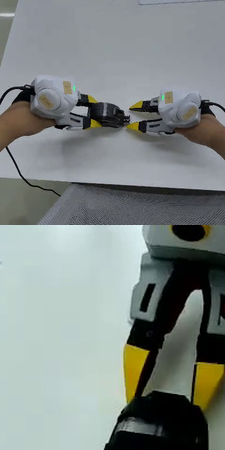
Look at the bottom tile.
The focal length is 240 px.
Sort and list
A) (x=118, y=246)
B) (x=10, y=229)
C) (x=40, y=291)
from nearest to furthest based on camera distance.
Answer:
(x=40, y=291), (x=118, y=246), (x=10, y=229)

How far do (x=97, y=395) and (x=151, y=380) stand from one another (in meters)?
0.051

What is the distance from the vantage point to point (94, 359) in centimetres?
24.8

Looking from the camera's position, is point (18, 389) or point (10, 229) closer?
point (18, 389)

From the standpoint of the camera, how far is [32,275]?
1.399 ft

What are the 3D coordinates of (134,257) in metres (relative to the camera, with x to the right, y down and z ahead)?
(0.036, -0.151, 0.440)

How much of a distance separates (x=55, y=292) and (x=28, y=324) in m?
0.078

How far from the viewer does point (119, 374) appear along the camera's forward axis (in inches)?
9.04

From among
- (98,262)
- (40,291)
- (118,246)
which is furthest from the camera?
(118,246)

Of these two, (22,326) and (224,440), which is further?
(22,326)

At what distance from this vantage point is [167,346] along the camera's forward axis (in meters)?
0.252

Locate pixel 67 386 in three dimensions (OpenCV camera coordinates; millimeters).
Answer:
(-43, 45, 224)

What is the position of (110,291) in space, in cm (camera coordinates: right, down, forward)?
(-0.5, -6.6, 34.7)

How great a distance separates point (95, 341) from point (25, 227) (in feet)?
2.355

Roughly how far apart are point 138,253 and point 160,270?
0.278m

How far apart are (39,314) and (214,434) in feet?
0.858

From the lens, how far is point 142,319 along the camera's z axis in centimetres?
19.5

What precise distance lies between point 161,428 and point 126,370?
105 mm

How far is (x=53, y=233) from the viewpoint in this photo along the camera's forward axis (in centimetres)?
64.6

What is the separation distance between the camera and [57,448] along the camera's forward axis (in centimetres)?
17.8

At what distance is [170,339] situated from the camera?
259 millimetres

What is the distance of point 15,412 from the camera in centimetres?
20.8

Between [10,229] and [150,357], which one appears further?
[10,229]
